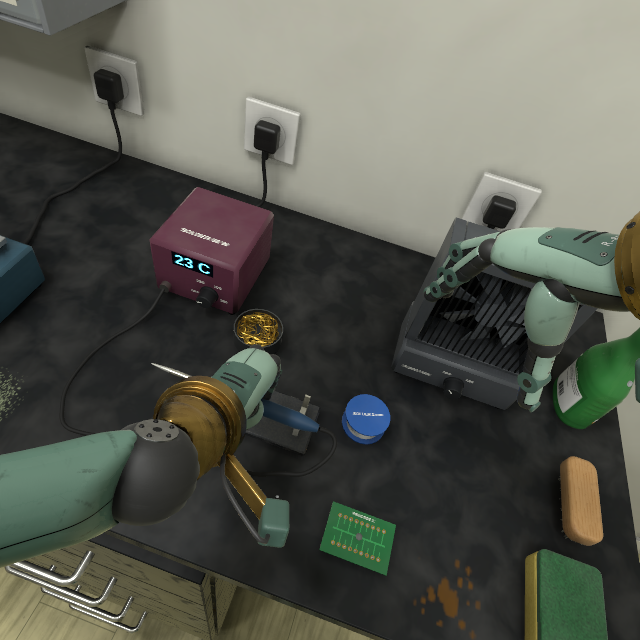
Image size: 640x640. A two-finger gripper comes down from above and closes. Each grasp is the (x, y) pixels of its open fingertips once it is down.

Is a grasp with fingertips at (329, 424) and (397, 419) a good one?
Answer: Yes

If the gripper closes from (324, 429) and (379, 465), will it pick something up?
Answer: No

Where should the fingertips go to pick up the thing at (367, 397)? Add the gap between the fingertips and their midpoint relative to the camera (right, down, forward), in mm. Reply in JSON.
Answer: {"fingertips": [[337, 406], [392, 437]], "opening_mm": 75, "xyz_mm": [54, 123, 557]}

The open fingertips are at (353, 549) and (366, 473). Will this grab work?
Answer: No

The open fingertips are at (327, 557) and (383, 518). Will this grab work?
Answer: No

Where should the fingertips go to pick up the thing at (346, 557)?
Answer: [[349, 576], [366, 503]]

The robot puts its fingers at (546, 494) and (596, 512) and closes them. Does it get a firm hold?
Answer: Yes

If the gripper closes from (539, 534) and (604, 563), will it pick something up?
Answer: No

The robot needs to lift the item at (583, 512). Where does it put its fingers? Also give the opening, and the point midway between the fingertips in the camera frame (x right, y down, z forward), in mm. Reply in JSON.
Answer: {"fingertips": [[537, 486], [605, 510]], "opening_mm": 81, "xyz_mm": [292, 207, 536]}

